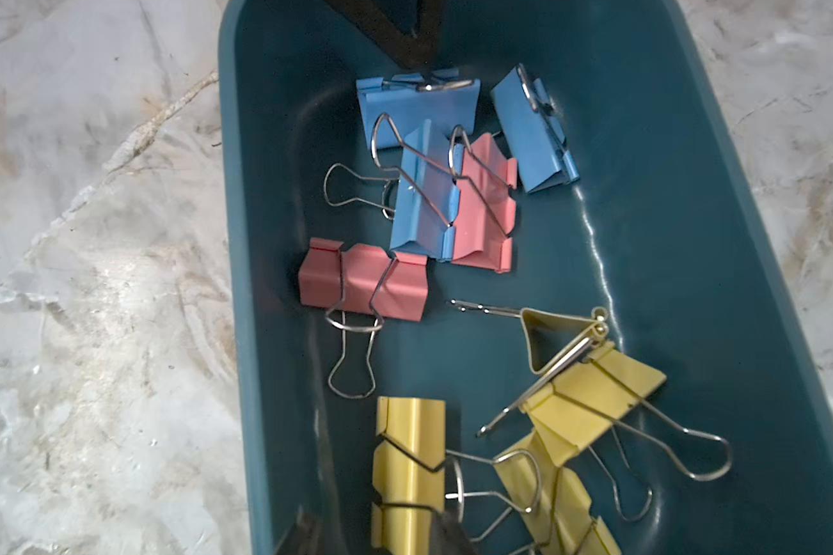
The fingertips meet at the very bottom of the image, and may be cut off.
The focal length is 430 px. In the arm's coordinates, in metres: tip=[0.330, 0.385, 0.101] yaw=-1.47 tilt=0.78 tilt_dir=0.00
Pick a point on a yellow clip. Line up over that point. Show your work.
Yellow clip: at (407, 474)
Spot straight below the gripper: (361, 493)
Error right in the image ≈ 0.016 m
Error up in the image ≈ 0.006 m
Image right, in the arm's axes = (cos(yaw), sin(yaw)) = (cos(-1.47), sin(-1.47)) = (0.101, -0.995)
Image up, in the arm's axes = (-sin(yaw), cos(yaw)) = (0.995, 0.101)
Move = error right · image right + error up · image up = 0.016 · (0.101, -0.995) + 0.006 · (0.995, 0.101) = (0.008, -0.015) m
Goal = tip + move = (0.330, 0.385) + (0.008, -0.015) = (0.338, 0.370) m
Distance to move = √(0.008² + (-0.015)²) = 0.017 m
Lined up to begin with (within 0.02 m)? 0.017 < 0.02, so yes
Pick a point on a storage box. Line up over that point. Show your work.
Storage box: at (703, 242)
Spot straight below the gripper: (361, 493)
Error right in the image ≈ 0.116 m
Error up in the image ≈ 0.081 m
Image right, in the arm's axes = (cos(yaw), sin(yaw)) = (cos(-1.47), sin(-1.47)) = (0.101, -0.995)
Image up, in the arm's axes = (-sin(yaw), cos(yaw)) = (0.995, 0.101)
Move = error right · image right + error up · image up = 0.116 · (0.101, -0.995) + 0.081 · (0.995, 0.101) = (0.092, -0.107) m
Goal = tip + move = (0.330, 0.385) + (0.092, -0.107) = (0.422, 0.278) m
Distance to move = √(0.092² + (-0.107)²) = 0.141 m
Lined up to begin with (within 0.02 m)? 0.141 ≥ 0.02, so no
